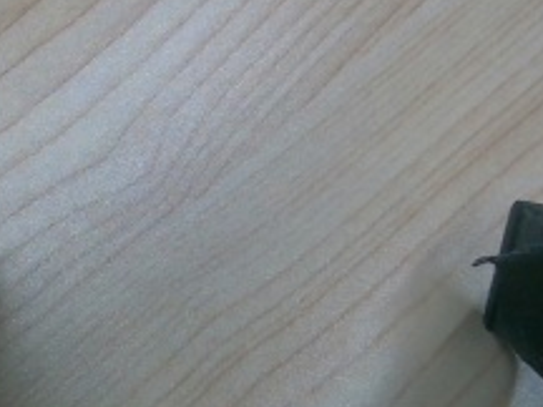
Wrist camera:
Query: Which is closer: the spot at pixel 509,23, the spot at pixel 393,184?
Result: The spot at pixel 393,184 is closer to the camera.
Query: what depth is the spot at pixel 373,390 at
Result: Approximately 3.7 in.
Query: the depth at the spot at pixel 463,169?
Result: 4.6 in, roughly.
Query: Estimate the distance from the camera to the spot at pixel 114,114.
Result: Somewhere near 4.3 in.
